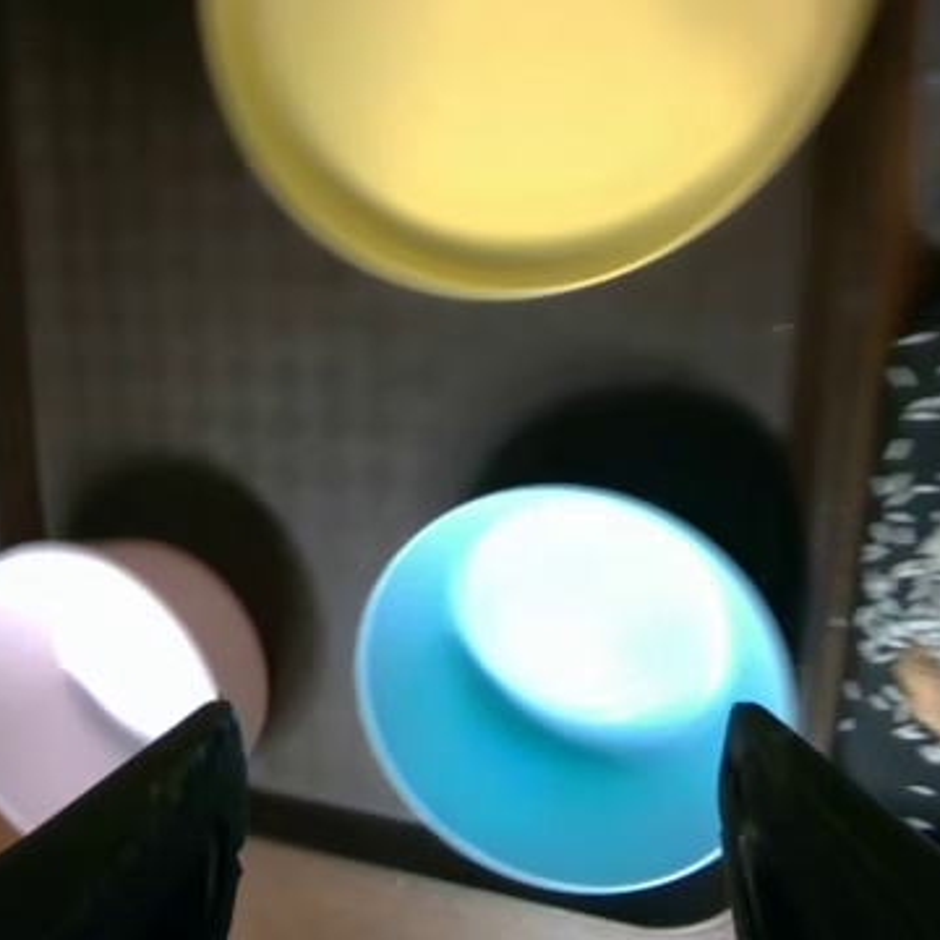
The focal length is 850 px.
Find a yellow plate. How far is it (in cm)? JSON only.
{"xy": [507, 144], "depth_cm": 25.2}
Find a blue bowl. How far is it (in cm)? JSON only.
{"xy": [588, 821], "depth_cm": 26.0}
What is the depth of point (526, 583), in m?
0.28
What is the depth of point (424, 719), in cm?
26.7
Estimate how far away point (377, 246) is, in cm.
26.0
